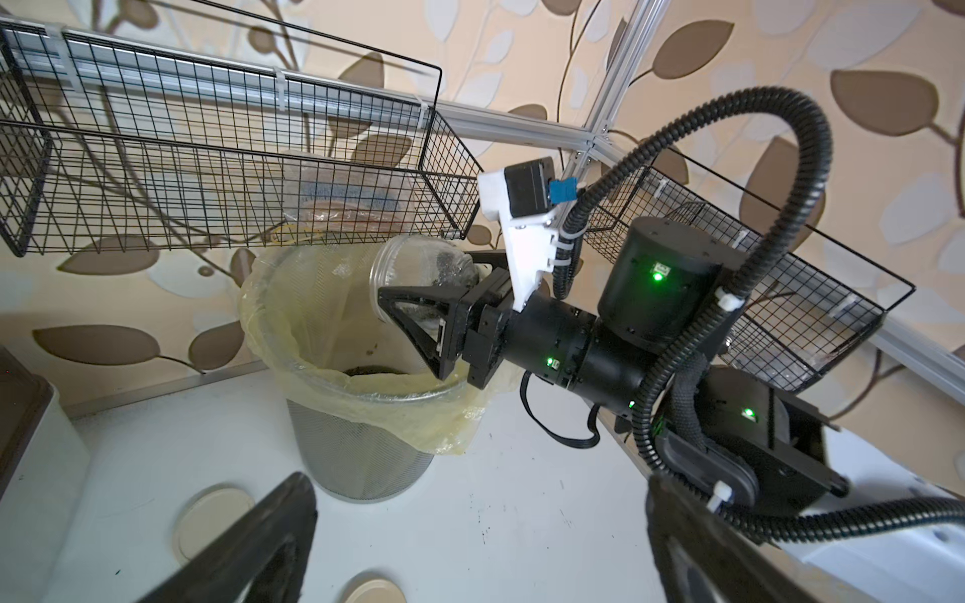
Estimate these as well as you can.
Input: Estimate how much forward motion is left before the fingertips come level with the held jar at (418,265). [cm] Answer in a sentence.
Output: The forward distance from the fingertips along the gripper's axis to the held jar at (418,265) is 20.0 centimeters.
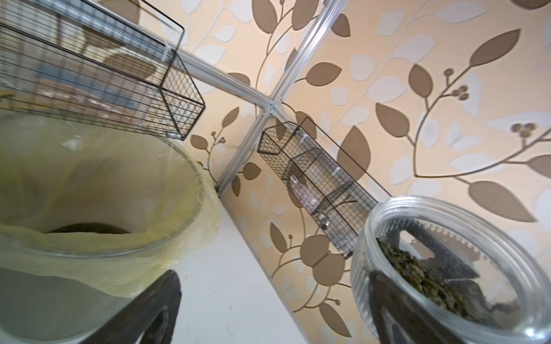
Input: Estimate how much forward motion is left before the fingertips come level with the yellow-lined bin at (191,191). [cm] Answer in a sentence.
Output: The forward distance from the fingertips along the gripper's axis to the yellow-lined bin at (191,191) is 24.4 centimeters.
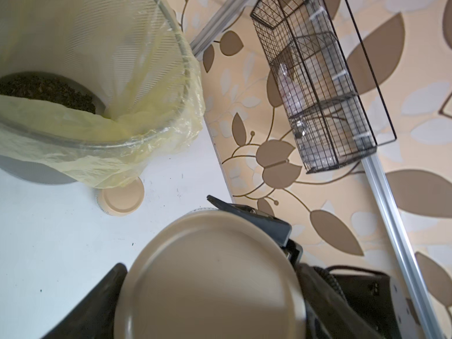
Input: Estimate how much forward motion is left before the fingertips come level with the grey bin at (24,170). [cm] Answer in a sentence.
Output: The forward distance from the fingertips along the gripper's axis to the grey bin at (24,170) is 23.9 centimeters.
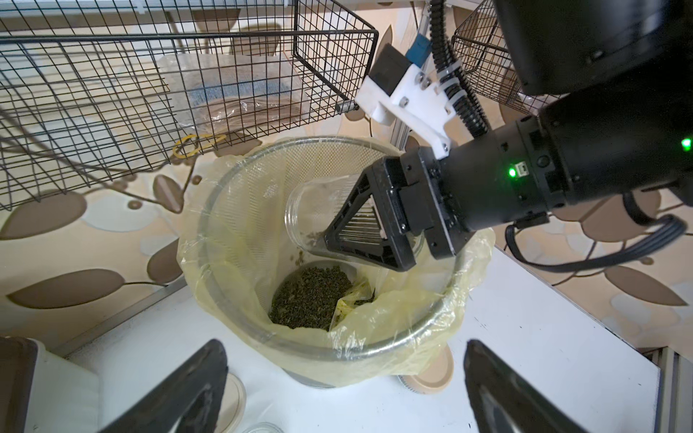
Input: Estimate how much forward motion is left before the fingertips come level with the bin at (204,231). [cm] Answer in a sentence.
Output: The forward distance from the fingertips along the gripper's axis to the bin at (204,231) is 12.6 centimeters.
